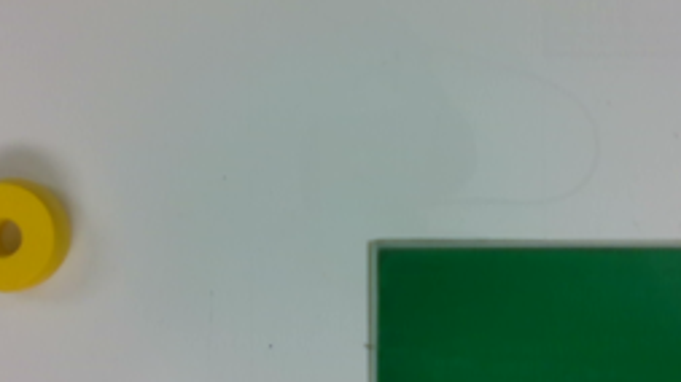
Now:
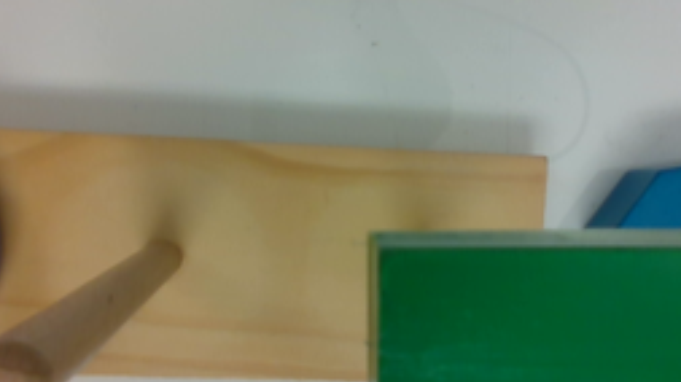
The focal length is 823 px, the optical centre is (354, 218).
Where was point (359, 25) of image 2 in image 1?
hidden
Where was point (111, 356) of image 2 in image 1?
out of view
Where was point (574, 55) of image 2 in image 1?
out of view
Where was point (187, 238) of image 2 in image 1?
out of view
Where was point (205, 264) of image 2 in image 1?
out of view
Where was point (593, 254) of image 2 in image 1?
on the gripper
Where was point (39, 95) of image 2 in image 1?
out of view
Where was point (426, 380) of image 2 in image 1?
moved
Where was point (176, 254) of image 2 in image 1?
out of view
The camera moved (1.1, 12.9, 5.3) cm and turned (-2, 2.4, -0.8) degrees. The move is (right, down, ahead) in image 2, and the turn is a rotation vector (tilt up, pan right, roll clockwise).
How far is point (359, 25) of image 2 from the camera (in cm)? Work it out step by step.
Same point in image 1: hidden, so can't triangulate
Depth by eye ≈ 31.2 cm
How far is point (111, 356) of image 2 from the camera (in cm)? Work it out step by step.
Same point in image 1: out of view, so can't triangulate
Depth by eye ≈ 29.3 cm
